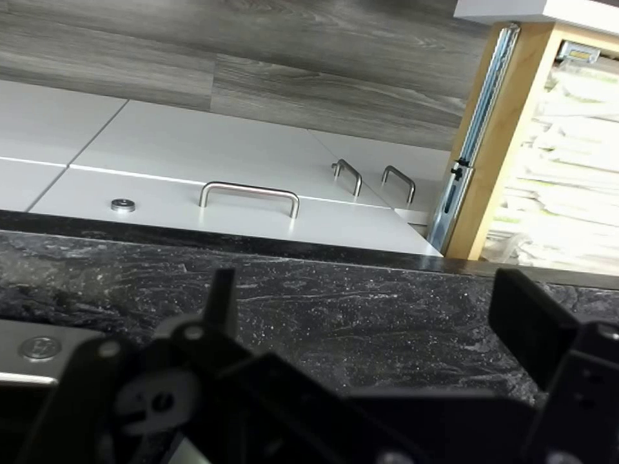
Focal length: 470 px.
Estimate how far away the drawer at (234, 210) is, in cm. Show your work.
Physical span ~ 41.2 cm
Endpoints: (49, 190), (415, 230)
Span in the image = sqrt((415 - 49)**2 + (230 - 190)**2) = 368 px
Depth = focal length * physical span / span in the image = 470 * 41.2 / 368 = 52.6 cm
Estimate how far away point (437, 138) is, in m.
1.33
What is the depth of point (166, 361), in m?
0.11
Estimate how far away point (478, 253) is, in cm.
52.2
